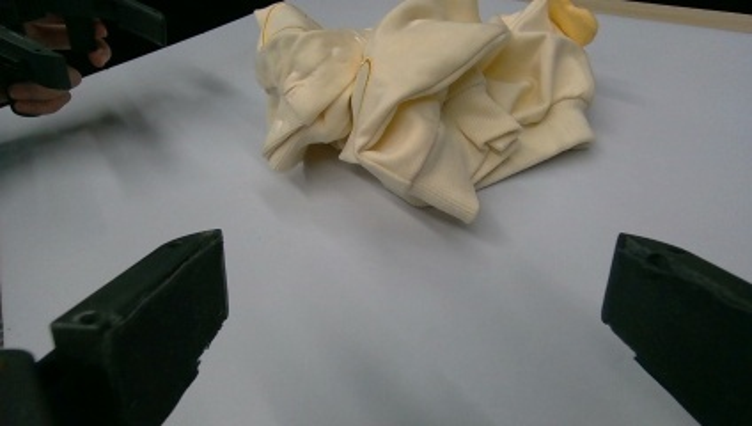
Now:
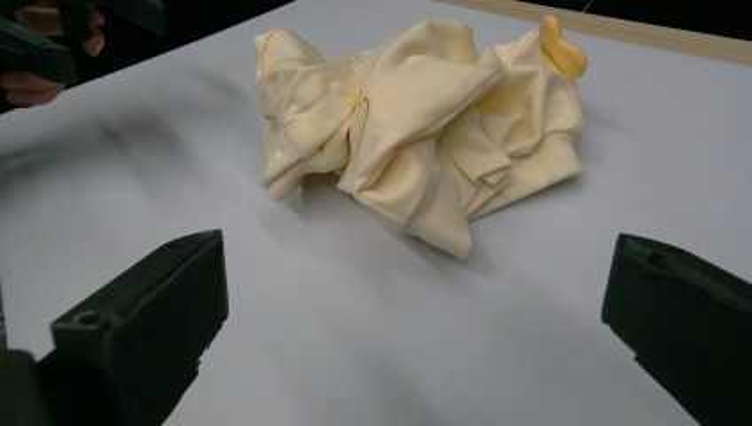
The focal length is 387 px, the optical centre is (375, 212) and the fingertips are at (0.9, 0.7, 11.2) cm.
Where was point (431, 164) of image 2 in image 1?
[436, 125]
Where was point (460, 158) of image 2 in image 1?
[465, 124]
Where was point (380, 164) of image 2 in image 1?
[382, 121]
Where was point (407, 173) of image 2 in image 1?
[410, 132]
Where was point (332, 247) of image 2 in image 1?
[334, 219]
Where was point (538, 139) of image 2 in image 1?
[547, 106]
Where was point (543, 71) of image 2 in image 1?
[551, 37]
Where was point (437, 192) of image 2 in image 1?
[441, 155]
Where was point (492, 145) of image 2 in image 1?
[499, 110]
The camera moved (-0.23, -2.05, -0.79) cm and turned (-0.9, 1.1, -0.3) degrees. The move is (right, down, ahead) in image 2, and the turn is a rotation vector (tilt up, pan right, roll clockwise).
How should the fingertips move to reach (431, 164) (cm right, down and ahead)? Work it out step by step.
Same point in image 1: (436, 125)
Lens distortion: small
Without the rotation = (436, 125) rotated by (0.9, -1.1, 0.3) degrees = (429, 119)
Disparity in y = 119 - 164 = -45 px
Pixels from centre = 119 - 212 = -93 px
Depth = (focal length * move down - pixels from centre * move ahead) / disparity = (387 * (-2.05) - (-93) * (-0.79)) / (-45) = (-793.35 - 73.47) / (-45) = -866.82 / (-45) = 19.3 cm
Right of the camera = (x - centre x) * depth / focal length = (431 - 375) * 19.3 / 387 = 2.8 cm
Down from the camera = (y - centre y) * depth / focal length = (164 - 212) * 19.3 / 387 = -2.4 cm
Offset = (right, down, depth) - fingertips = (2.8, -2.4, 19.3) - (0.9, 0.7, 11.2) = (1.9, -3.1, 8.1) cm
Between the fingers? no
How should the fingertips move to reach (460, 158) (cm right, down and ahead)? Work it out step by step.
Same point in image 1: (465, 124)
Lens distortion: small
Without the rotation = (465, 124) rotated by (0.9, -1.1, 0.3) degrees = (458, 118)
Disparity in y = 118 - 158 = -40 px
Pixels from centre = 118 - 212 = -94 px
Depth = (focal length * move down - pixels from centre * move ahead) / disparity = (387 * (-2.05) - (-94) * (-0.79)) / (-40) = (-793.35 - 74.26) / (-40) = -867.61 / (-40) = 21.7 cm
Right of the camera = (x - centre x) * depth / focal length = (460 - 375) * 21.7 / 387 = 4.8 cm
Down from the camera = (y - centre y) * depth / focal length = (158 - 212) * 21.7 / 387 = -3.0 cm
Offset = (right, down, depth) - fingertips = (4.8, -3.0, 21.7) - (0.9, 0.7, 11.2) = (3.9, -3.7, 10.5) cm
Between the fingers? no
